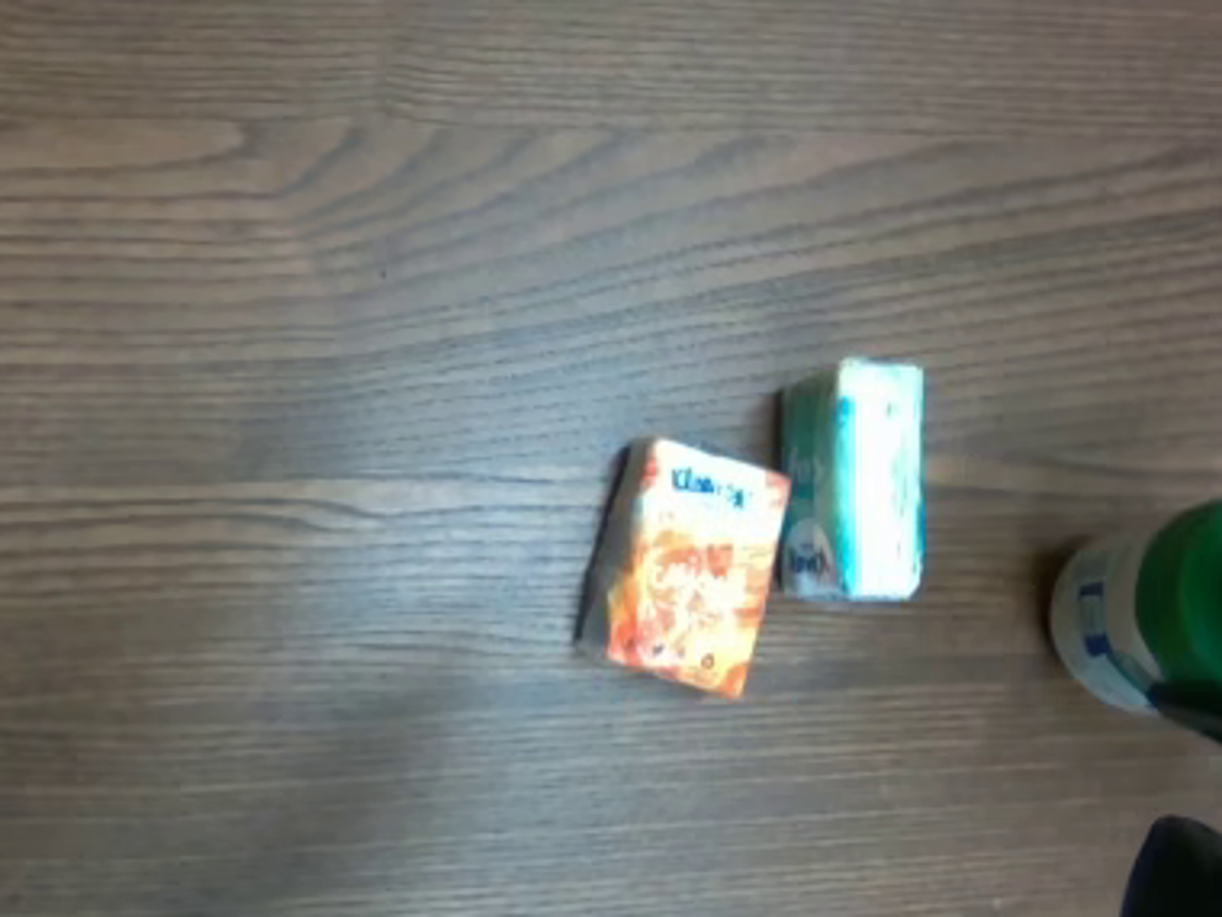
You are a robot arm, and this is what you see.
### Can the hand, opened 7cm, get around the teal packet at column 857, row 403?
yes

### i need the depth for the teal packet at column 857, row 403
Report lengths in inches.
approx. 12.7in

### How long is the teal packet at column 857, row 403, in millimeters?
approx. 74mm

